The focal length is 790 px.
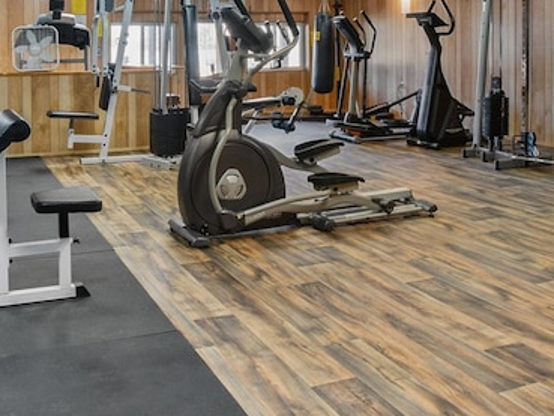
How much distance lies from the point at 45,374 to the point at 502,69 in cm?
803

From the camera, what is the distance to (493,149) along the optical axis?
7.80 meters

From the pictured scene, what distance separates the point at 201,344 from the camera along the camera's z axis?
307 centimetres

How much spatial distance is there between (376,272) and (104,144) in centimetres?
448

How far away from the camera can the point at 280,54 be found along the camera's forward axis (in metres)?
4.76

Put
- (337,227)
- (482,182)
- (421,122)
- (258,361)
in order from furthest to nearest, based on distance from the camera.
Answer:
(421,122), (482,182), (337,227), (258,361)

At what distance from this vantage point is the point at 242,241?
187 inches

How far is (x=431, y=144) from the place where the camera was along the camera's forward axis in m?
8.84

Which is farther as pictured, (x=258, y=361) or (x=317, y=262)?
(x=317, y=262)

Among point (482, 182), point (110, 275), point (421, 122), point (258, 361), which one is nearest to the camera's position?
point (258, 361)

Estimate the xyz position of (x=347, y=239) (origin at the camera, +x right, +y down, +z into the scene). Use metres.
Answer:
(0.43, 0.19, 4.77)

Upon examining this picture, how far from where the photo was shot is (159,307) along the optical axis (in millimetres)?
3534

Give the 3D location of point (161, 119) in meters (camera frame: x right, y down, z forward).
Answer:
(-1.09, -0.83, 7.55)

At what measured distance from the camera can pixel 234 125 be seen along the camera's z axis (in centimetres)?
476

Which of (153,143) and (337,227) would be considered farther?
(153,143)

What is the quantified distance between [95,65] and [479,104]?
13.2 feet

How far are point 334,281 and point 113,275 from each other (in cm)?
111

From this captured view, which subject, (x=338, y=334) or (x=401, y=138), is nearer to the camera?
(x=338, y=334)

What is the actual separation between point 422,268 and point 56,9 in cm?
623

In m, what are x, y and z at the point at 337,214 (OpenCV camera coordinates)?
(0.40, 0.04, 5.20)

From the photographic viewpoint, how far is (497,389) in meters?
2.60

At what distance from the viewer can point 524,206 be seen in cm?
565

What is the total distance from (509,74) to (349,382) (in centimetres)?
762
